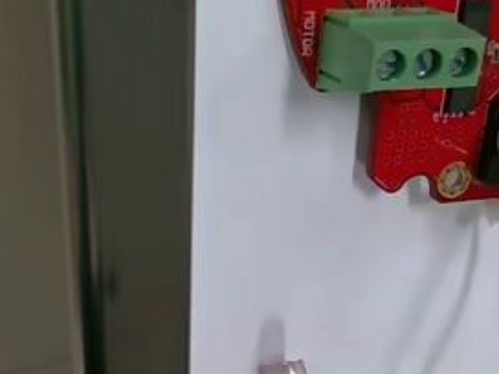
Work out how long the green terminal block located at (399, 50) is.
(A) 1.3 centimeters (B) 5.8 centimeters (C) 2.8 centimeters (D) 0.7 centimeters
(C)
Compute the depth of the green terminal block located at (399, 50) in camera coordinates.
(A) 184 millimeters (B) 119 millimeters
(B)
